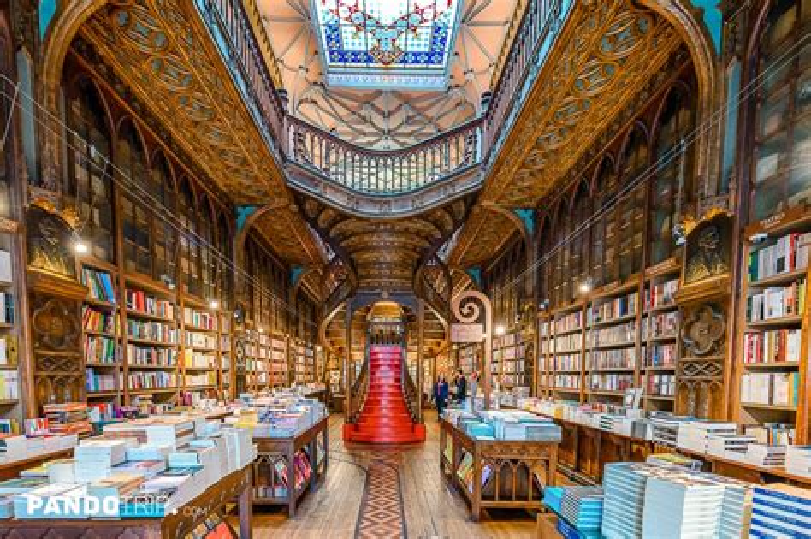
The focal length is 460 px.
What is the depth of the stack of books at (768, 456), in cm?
291.4
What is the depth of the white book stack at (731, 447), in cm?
318.0
